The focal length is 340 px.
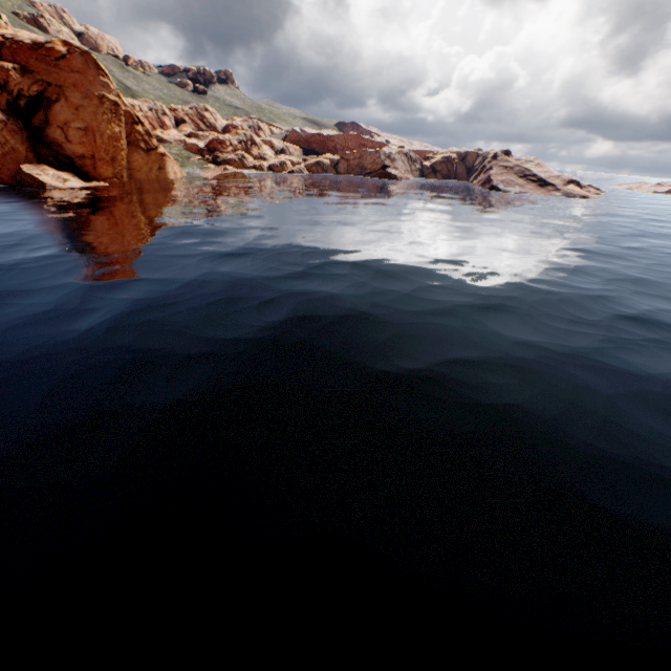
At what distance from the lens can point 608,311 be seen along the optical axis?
74.7ft

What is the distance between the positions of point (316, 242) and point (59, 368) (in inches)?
939

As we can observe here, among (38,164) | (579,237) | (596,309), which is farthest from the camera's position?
(38,164)

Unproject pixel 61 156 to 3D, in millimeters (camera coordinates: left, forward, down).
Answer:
(43592, 53344, -28422)

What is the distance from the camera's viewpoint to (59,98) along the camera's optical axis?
2061 inches

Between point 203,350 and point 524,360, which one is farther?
point 524,360

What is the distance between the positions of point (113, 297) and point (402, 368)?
1682 cm

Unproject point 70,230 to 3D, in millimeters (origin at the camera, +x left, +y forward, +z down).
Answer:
(24288, 30781, -9667)

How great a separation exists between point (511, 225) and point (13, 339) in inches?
2140

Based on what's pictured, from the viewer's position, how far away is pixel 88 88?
53562 millimetres

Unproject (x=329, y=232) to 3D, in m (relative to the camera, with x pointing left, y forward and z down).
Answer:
(0.64, 37.19, -11.45)

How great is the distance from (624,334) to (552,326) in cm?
414

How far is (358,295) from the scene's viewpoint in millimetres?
22234

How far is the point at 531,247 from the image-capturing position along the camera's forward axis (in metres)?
37.5

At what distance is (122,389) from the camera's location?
12703 mm

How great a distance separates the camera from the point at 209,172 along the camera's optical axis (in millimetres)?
79125

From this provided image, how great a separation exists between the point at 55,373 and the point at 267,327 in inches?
350

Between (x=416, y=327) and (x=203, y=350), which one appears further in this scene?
(x=416, y=327)

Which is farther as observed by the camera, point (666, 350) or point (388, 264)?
point (388, 264)

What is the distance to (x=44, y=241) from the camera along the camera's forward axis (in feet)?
89.8

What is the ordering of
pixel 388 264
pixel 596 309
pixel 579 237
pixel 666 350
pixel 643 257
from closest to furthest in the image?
pixel 666 350
pixel 596 309
pixel 388 264
pixel 643 257
pixel 579 237

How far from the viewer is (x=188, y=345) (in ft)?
51.1

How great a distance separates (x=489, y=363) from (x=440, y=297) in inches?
313
